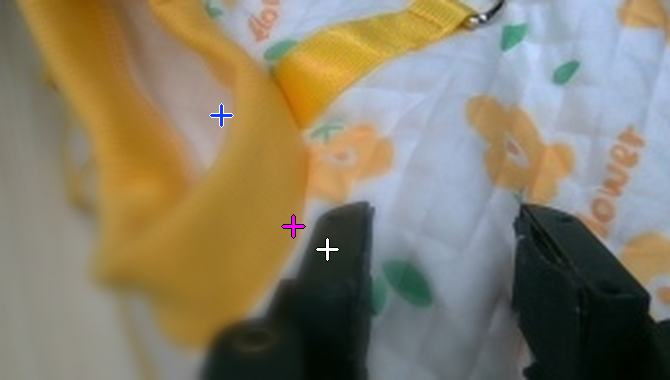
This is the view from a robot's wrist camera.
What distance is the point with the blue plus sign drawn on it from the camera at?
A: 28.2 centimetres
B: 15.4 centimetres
B
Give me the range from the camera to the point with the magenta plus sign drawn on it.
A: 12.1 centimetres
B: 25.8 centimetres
A
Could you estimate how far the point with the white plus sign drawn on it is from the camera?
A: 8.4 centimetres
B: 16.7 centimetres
A
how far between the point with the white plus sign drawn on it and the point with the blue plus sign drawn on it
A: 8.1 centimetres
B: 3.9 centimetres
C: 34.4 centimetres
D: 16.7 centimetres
A
